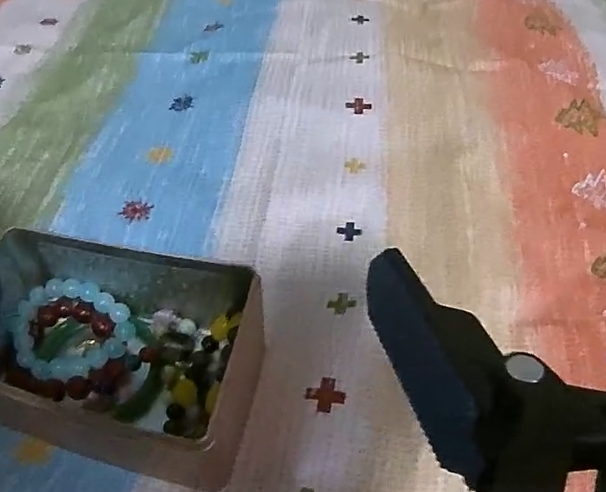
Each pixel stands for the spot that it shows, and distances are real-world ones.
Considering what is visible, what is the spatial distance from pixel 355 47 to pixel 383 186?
0.519 feet

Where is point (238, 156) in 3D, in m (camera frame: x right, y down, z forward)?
(-0.046, -0.064, 0.382)

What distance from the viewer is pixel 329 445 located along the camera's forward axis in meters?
0.258

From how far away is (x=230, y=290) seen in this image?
26.4cm

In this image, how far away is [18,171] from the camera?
0.367 meters

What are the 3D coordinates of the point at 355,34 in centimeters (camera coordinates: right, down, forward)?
(5.2, -18.8, 46.3)

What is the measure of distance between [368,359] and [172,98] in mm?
266

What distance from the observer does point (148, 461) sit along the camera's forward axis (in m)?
0.221

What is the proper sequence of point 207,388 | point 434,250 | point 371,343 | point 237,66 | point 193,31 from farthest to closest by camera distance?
point 193,31, point 237,66, point 434,250, point 371,343, point 207,388

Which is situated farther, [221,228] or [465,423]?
[221,228]

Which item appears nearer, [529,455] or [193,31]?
[529,455]

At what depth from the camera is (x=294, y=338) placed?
0.298 meters

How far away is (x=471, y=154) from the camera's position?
378 millimetres

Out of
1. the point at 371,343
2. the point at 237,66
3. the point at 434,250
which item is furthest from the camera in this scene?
the point at 237,66

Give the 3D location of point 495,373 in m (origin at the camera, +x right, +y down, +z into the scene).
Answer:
(0.032, 0.022, 0.085)

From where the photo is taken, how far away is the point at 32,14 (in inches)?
19.85

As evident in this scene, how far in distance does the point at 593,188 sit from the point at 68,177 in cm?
38.8

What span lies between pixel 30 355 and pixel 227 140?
21.0 cm

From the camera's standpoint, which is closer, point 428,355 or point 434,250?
point 428,355

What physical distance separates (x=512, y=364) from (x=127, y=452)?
7.21 inches

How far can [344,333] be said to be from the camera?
11.77 inches

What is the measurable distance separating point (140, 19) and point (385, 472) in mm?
465

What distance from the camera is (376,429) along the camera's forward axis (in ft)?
0.871
